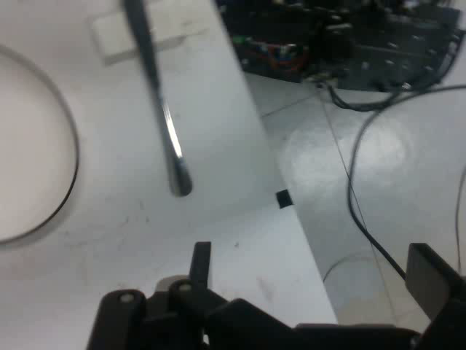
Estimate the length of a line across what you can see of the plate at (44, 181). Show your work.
Actual size ≈ 14.5 cm
Edge pixels: (40, 69), (40, 228)
Size in pixels = 228 − 69 = 159 px
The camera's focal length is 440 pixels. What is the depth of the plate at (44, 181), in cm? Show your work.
Distance from the camera = focal length × actual size ÷ size in pixels = 440 × 14.5 ÷ 159 = 40.1 cm
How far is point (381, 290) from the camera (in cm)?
113.8
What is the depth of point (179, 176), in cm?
42.3
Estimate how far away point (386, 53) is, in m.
0.734
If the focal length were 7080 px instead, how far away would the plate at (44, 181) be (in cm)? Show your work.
Distance from the camera = focal length × actual size ÷ size in pixels = 7080 × 14.5 ÷ 159 = 645.7 cm
